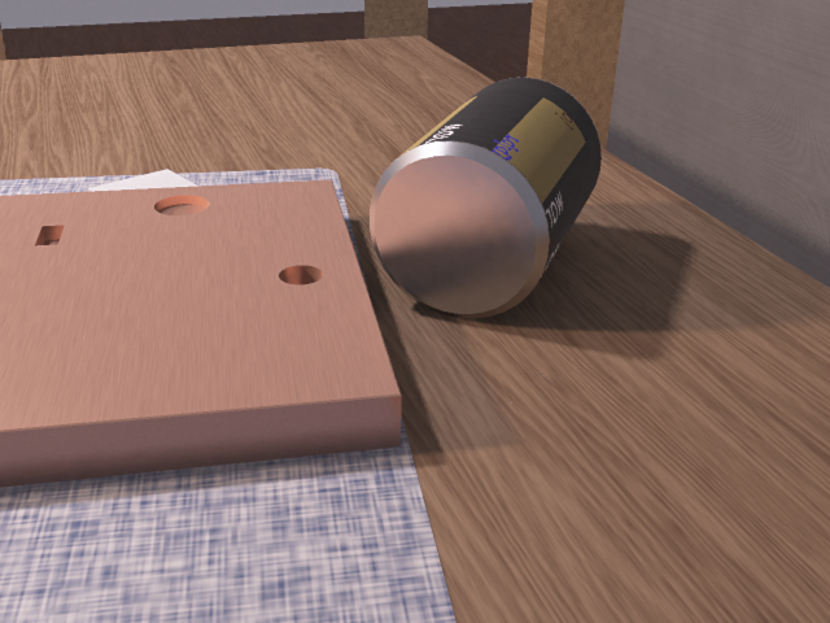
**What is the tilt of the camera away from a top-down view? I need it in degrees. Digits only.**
61

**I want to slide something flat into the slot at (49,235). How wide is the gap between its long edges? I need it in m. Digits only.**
0.009

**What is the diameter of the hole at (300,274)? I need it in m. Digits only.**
0.017

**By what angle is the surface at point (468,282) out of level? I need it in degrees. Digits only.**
90

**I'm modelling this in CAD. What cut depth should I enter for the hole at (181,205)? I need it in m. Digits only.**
0.004

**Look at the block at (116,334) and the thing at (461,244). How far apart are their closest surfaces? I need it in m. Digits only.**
0.008

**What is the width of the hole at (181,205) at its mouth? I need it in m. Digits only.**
0.025

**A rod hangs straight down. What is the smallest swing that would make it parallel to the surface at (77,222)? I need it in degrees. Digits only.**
90

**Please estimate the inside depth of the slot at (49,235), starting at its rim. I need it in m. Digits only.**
0.007

